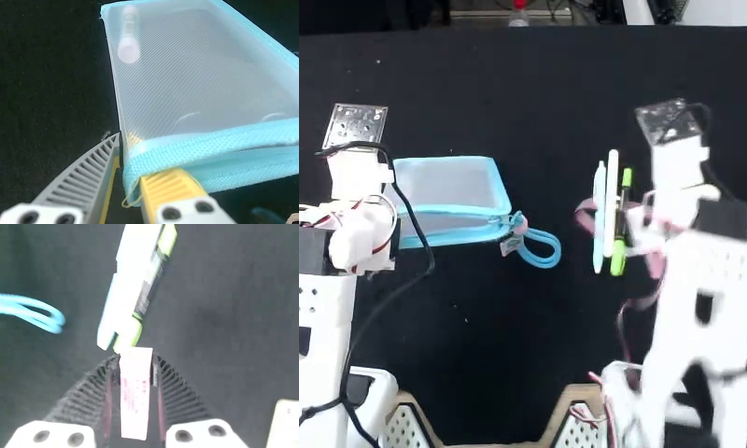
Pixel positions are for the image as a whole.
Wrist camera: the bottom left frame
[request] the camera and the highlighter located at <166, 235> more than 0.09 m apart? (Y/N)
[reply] Y
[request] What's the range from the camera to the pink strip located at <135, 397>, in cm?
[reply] 12 cm
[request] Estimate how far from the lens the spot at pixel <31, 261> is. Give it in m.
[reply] 0.21 m
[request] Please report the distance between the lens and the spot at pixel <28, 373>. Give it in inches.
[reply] 9 in
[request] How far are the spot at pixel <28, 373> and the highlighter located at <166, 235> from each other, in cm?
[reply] 20 cm
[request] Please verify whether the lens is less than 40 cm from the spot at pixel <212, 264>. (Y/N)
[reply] Y
